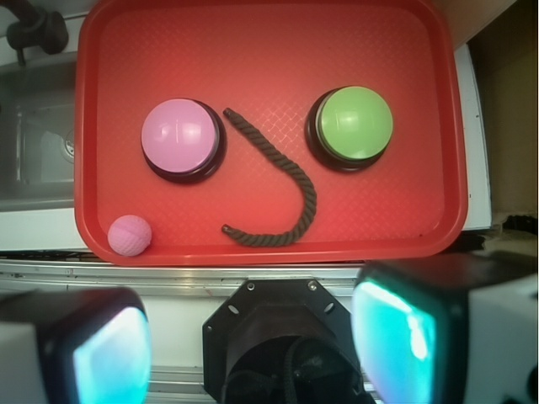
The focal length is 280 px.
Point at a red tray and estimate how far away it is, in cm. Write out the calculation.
Position in the image: (270, 51)
Edge pixels: (76, 132), (462, 132)
Size in the image = 462 - 76 = 386 px
True size ≈ 42.0 cm
Distance from the camera = focal length * true size / size in the image = 280 * 42.0 / 386 = 30.5 cm
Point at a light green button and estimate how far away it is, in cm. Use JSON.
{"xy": [354, 123], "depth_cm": 26.4}
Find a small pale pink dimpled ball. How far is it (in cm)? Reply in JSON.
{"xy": [130, 235], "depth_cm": 26.7}
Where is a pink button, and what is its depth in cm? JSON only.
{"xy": [178, 135], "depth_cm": 26.2}
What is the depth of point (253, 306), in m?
0.27
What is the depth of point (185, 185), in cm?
29.5
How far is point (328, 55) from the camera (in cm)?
30.4
